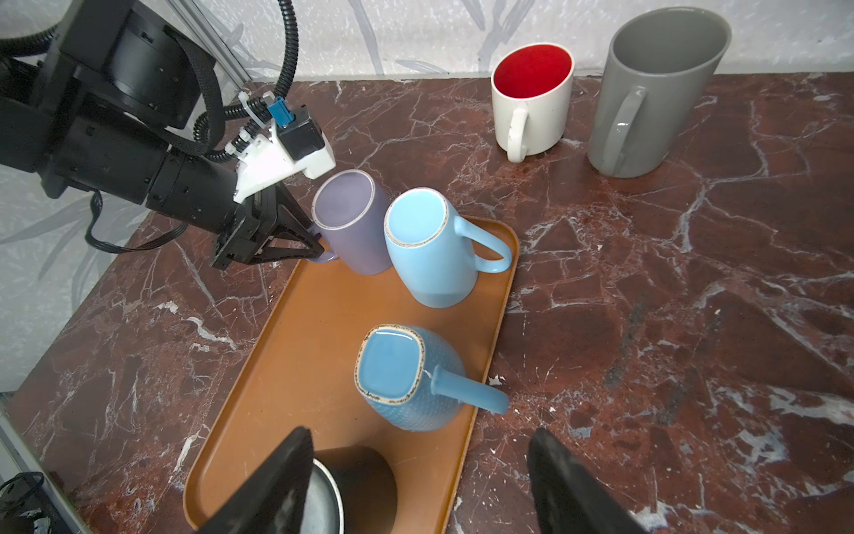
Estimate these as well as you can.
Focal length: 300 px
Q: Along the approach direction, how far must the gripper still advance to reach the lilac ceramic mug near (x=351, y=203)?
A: Roughly 264mm.
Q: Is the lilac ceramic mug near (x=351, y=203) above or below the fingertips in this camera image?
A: Above.
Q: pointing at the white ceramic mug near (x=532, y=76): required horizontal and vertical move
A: 144mm to the right and 118mm up.
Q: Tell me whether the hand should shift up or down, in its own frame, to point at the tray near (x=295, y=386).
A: Down.
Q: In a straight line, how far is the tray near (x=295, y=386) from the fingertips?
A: Roughly 289mm.
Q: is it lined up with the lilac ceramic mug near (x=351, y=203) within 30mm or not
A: Nope.
